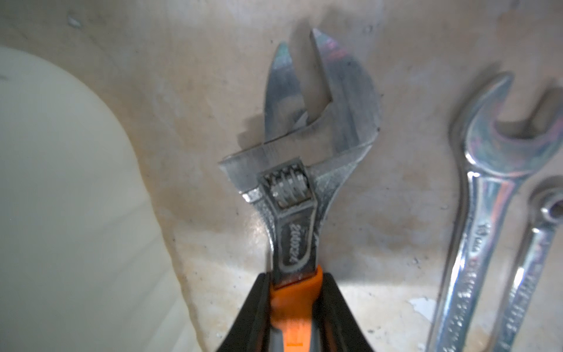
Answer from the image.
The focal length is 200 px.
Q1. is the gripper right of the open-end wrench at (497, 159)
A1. no

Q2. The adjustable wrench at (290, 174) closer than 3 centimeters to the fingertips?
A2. no

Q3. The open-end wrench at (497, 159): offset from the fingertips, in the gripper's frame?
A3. right: 7.9 centimeters, then up: 6.0 centimeters, then forward: 0.6 centimeters

